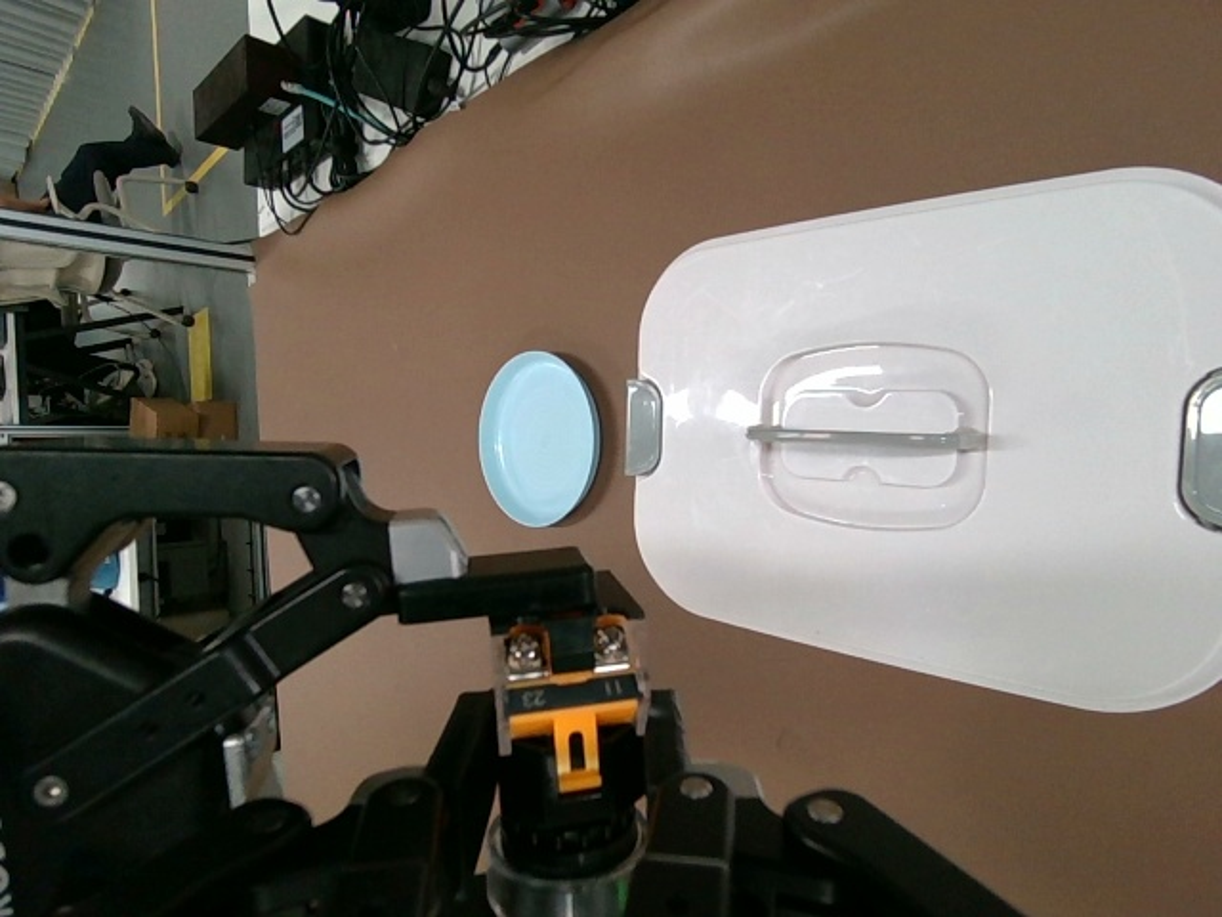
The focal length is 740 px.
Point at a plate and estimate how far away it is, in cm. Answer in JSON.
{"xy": [541, 415], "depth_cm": 77.9}
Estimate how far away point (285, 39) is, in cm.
104.9
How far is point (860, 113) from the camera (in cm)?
54.1
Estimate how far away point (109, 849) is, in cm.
13.5
